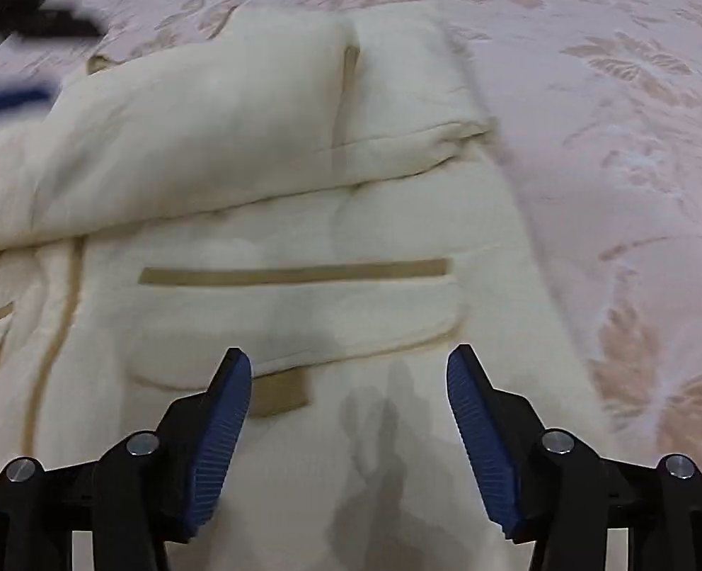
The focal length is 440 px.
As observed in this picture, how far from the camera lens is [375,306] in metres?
0.191

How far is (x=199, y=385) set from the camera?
0.585 ft

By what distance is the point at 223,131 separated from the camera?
237 mm

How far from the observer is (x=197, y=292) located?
211 mm

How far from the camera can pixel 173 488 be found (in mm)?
69

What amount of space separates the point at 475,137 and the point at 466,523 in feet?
0.676

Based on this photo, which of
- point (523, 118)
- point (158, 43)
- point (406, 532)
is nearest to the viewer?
point (406, 532)

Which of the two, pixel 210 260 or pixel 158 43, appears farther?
pixel 158 43

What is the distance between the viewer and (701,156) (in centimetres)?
24.5

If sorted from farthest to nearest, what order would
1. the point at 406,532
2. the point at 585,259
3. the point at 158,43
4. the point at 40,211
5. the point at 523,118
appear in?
the point at 158,43
the point at 523,118
the point at 40,211
the point at 585,259
the point at 406,532

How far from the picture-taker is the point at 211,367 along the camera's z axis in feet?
0.599

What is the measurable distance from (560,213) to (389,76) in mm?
143

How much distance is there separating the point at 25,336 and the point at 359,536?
224 mm

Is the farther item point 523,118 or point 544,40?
point 544,40

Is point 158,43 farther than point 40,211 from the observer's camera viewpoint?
Yes

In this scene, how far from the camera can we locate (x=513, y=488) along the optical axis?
70 mm

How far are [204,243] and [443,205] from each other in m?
0.130

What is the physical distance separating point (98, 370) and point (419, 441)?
0.158m

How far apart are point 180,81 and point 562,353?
10.76 inches

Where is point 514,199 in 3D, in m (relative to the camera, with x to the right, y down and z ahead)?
(0.089, -0.045, 0.223)

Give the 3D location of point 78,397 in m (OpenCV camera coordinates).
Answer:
(-0.137, 0.060, 0.186)

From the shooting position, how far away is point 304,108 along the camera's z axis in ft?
0.795

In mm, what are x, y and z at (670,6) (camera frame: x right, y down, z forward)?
(457, -381, 400)
